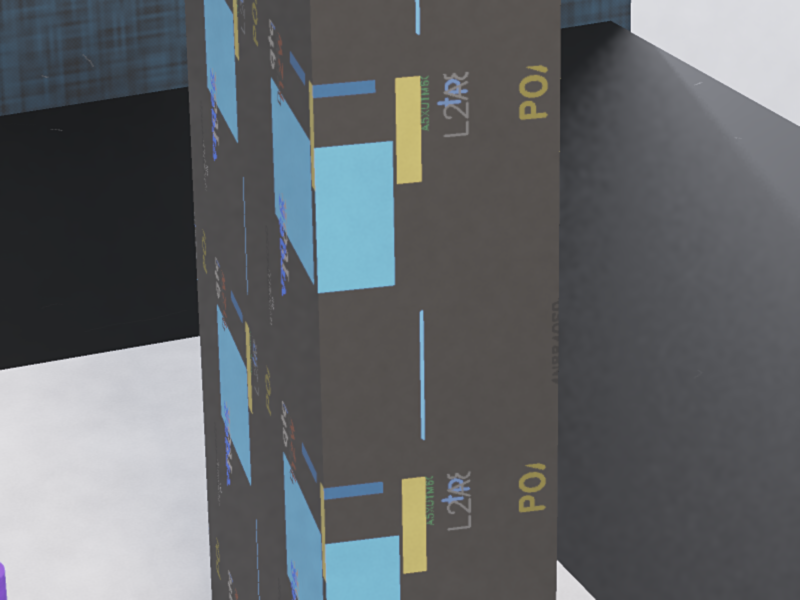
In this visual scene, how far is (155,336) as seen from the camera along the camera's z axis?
1105 millimetres

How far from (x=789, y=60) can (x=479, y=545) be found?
257.3 cm

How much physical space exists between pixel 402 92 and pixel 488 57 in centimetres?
2.1

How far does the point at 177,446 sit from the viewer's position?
3.328ft

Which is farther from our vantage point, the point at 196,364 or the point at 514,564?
the point at 196,364

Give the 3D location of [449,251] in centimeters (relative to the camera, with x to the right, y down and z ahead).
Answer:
(1.1, -1.1, 67.1)

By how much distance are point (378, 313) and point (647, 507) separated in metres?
0.314

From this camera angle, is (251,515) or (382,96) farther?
(251,515)

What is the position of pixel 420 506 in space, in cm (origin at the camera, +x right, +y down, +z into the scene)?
(0.5, 4.9, 69.5)

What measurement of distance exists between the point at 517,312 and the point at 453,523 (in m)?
0.055

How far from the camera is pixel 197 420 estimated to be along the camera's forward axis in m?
1.034

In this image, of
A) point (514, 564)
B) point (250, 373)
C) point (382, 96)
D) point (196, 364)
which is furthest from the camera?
point (196, 364)

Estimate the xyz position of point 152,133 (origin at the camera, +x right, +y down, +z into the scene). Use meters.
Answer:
(-0.112, -0.075, 1.317)

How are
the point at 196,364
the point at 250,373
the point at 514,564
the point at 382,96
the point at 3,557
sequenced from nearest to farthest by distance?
1. the point at 382,96
2. the point at 514,564
3. the point at 250,373
4. the point at 3,557
5. the point at 196,364

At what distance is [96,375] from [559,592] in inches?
9.24

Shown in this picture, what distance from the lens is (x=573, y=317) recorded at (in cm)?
111.6

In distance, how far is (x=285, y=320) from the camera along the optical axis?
71.7 centimetres

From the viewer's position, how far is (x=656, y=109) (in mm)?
1337

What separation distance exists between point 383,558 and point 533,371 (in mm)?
58

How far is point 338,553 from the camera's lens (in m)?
0.695

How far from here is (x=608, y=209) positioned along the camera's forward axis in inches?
48.06

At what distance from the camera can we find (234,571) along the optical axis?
85.0cm

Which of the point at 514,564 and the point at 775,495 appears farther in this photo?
the point at 775,495
